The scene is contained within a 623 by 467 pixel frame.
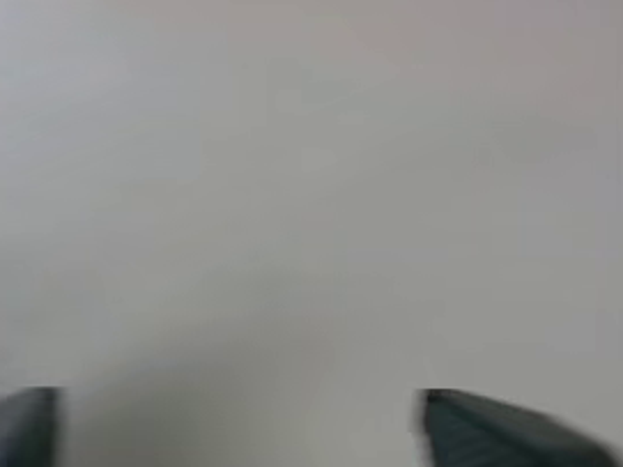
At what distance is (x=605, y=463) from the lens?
0.084m

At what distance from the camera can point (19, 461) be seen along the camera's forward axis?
7.6 centimetres

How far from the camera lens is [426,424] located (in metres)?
0.109

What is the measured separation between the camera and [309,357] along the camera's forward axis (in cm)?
29.3

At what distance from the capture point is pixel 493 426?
9.1cm
